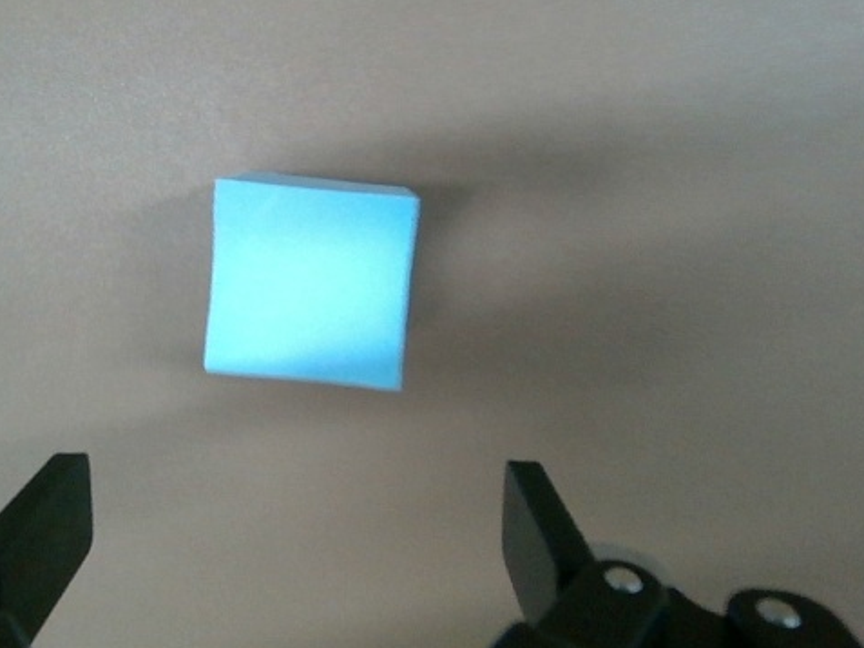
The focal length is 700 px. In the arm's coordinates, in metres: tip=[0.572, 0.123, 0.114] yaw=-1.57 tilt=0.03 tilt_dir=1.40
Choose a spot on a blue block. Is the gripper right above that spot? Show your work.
Blue block: pixel (310, 254)
Where the gripper would land: (325, 371)
Offset right in the picture ≈ 0.001 m
Offset up in the picture ≈ 0.053 m
Picture right, in the arm's axes = (cos(yaw), sin(yaw)) = (cos(-1.57), sin(-1.57)) = (0.001, -1.000)
Picture up, in the arm's axes = (-sin(yaw), cos(yaw)) = (1.000, 0.001)
Move = offset right * picture right + offset up * picture up = 0.001 * (0.001, -1.000) + 0.053 * (1.000, 0.001) = (0.053, -0.001) m
Goal = tip + move = (0.572, 0.123) + (0.053, -0.001) = (0.625, 0.122) m
Length of the move = sqrt(0.053^2 + (-0.001)^2) = 0.053 m
Lined up (within 0.02 m)? 0.053 >= 0.02, so no
